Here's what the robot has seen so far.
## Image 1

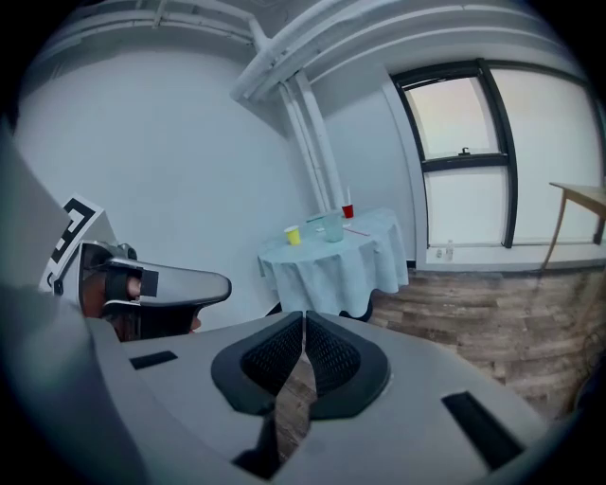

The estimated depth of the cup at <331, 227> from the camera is 21 in.
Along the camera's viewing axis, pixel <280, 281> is 23 in out.
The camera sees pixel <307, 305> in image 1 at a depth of 24 in.
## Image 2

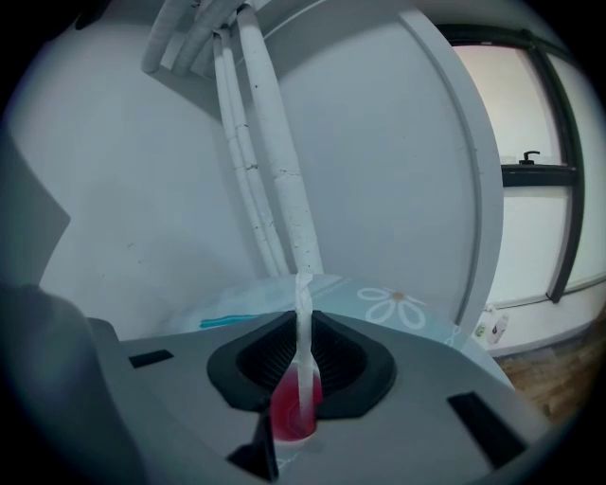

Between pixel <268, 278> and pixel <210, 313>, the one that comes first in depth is pixel <210, 313>.
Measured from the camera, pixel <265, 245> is 20 in away.
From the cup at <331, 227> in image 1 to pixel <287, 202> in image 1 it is 37 in.
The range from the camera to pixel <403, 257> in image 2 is 18 in.
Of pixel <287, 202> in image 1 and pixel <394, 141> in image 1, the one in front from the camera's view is pixel <394, 141> in image 1.
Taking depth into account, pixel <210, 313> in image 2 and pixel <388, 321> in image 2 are 17 in apart.
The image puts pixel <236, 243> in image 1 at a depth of 38 in.
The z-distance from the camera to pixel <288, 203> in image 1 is 54 in.
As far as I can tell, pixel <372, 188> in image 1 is 44 in from the camera.
